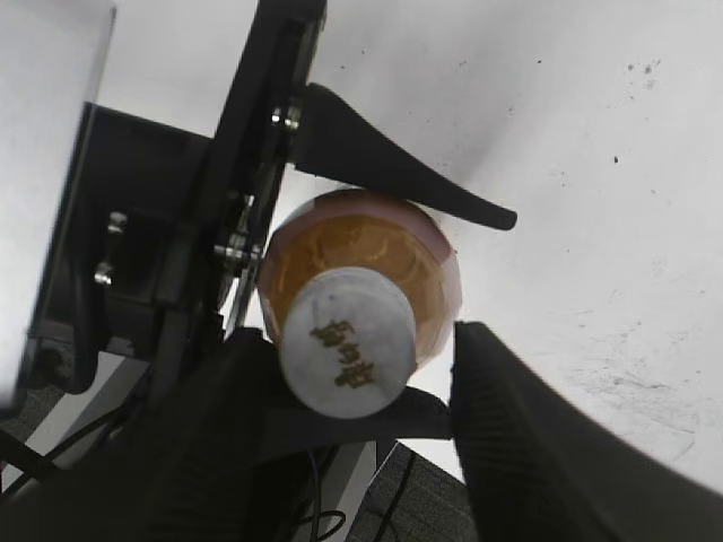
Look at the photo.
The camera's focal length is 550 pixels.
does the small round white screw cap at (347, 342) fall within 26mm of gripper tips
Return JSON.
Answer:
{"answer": true}
